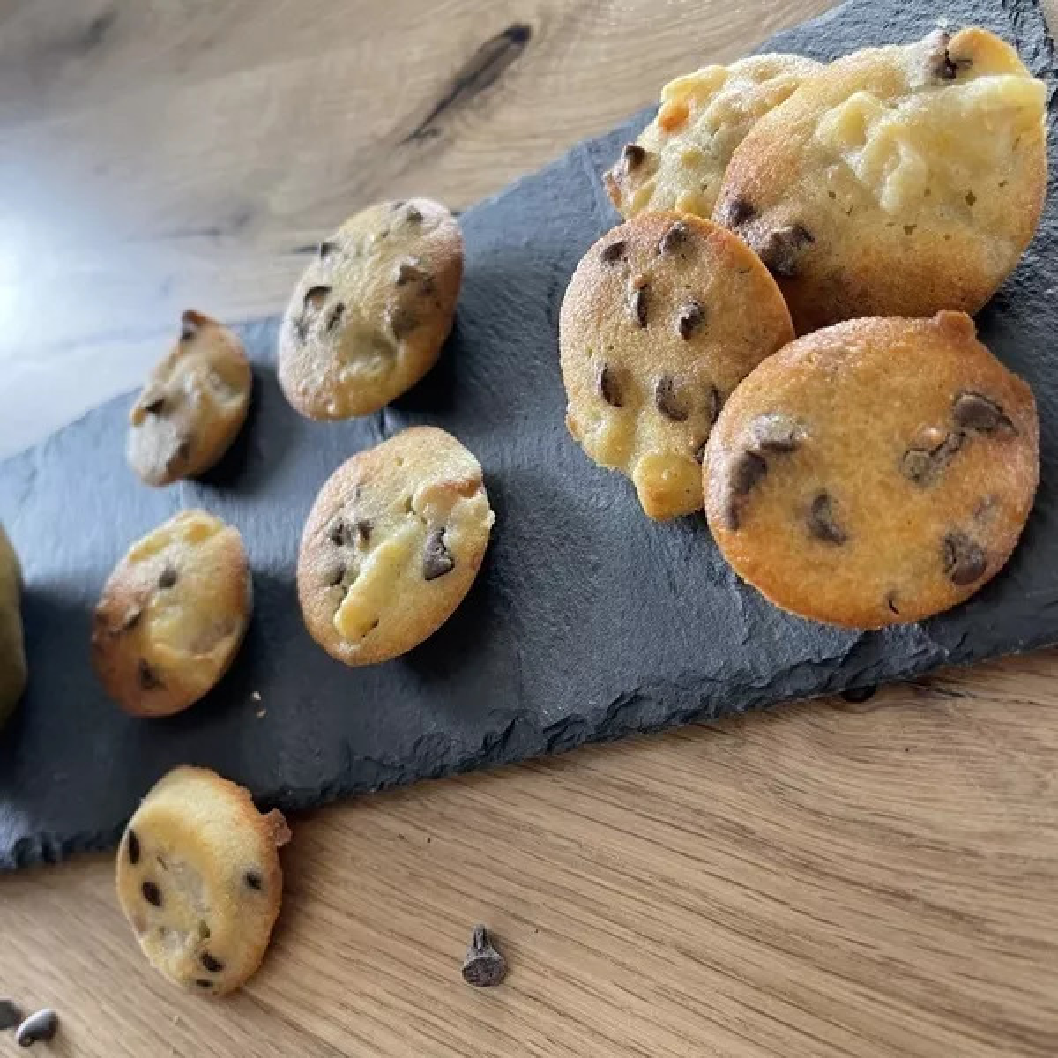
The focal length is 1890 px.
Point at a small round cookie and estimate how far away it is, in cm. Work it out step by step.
Pixel: (896, 180)
Edges: (762, 254), (1044, 96)
Size in the image = √((1044 - 762)² + (254 - 96)²) = 323 px
Actual size ≈ 5.5 cm
Distance from the camera = focal length · actual size / size in the image = 1890 · 5.5 / 323 = 32.2 cm
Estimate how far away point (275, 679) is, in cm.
40.2
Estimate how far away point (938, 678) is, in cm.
32.5
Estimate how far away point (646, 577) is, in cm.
35.4
